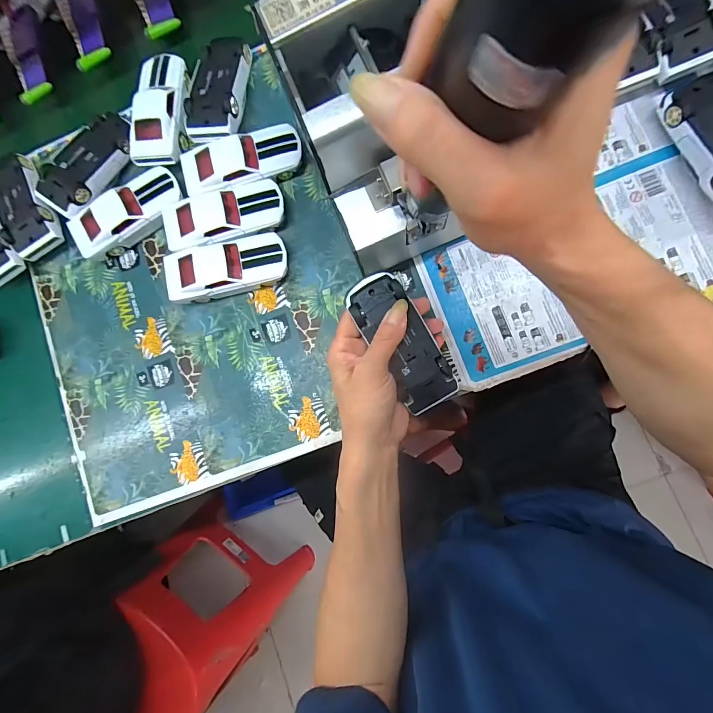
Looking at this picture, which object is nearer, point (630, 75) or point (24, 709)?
point (630, 75)

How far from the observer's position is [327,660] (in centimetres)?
32.8

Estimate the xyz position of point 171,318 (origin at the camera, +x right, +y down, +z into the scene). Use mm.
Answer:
(-208, -43, 404)

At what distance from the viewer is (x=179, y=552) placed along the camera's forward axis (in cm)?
81.3

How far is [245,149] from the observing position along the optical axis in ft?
1.23

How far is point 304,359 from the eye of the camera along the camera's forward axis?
1.246 ft

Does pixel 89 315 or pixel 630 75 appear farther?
pixel 89 315

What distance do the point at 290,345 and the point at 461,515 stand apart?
303 millimetres

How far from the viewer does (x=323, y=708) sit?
298mm

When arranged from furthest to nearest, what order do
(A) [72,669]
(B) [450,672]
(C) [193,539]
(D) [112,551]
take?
(C) [193,539]
(D) [112,551]
(A) [72,669]
(B) [450,672]

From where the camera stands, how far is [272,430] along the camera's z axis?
0.38m

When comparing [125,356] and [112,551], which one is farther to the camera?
[112,551]

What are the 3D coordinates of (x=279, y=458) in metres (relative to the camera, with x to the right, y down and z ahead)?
(-0.081, 0.107, 0.378)

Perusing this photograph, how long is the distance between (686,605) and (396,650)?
23.6 centimetres

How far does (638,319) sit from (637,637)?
0.697 feet

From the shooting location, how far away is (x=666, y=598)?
252 mm

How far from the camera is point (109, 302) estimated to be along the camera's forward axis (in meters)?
0.41

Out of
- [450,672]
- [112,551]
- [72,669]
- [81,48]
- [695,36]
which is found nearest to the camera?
[450,672]

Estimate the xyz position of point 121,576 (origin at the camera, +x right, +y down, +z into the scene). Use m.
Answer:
(-0.433, 0.406, 0.663)

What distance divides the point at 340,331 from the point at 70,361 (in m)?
0.33

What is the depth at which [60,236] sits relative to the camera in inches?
15.99

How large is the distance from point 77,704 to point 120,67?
0.88 metres

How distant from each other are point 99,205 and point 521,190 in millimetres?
435
